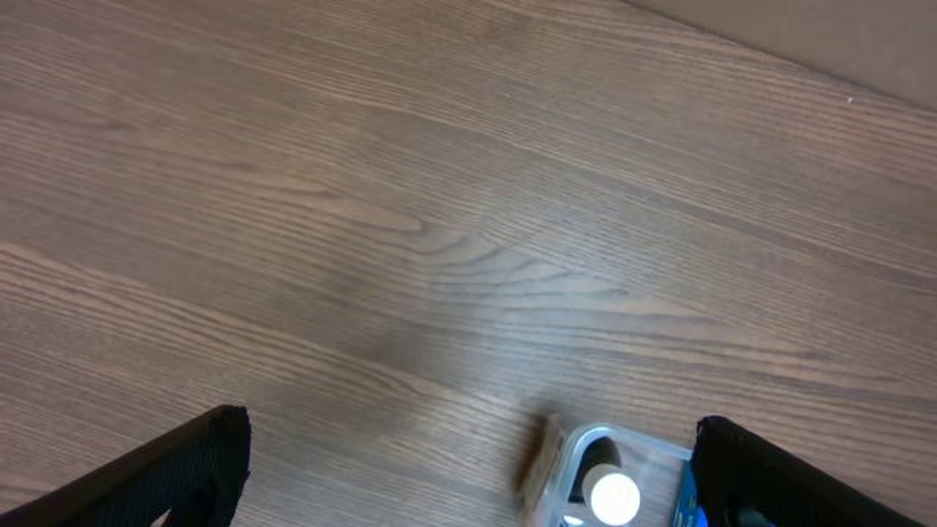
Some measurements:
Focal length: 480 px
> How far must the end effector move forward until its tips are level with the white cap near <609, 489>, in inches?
4.8
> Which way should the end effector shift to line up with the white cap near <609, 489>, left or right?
right
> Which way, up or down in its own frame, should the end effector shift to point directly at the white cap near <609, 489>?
down
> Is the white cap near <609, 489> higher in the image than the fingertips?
no
